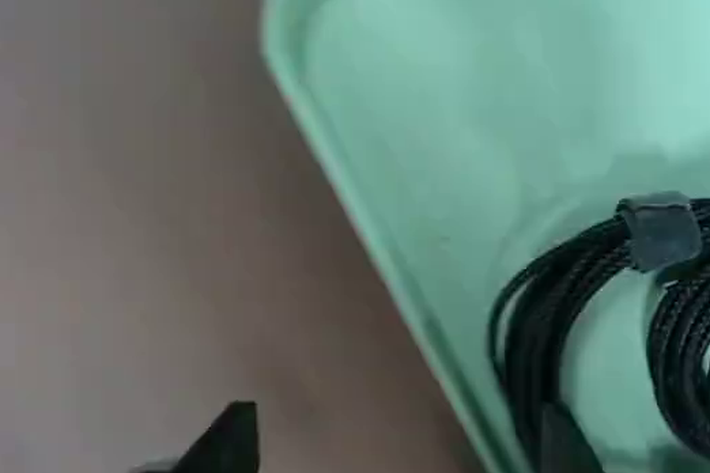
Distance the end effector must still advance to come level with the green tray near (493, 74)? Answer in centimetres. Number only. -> 7.0
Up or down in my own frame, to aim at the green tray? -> up
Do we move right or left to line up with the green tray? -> right
